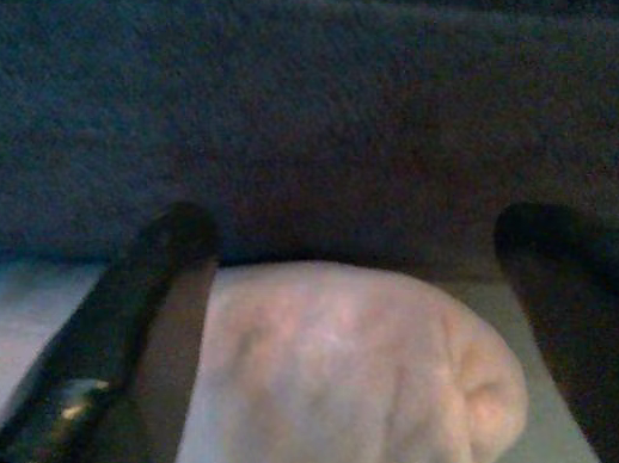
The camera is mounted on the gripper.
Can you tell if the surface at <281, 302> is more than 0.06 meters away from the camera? Yes
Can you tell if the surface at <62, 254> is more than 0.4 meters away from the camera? No
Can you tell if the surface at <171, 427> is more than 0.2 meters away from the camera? No
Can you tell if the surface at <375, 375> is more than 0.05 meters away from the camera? Yes
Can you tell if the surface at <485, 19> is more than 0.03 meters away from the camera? Yes
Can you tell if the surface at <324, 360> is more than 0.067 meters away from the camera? Yes
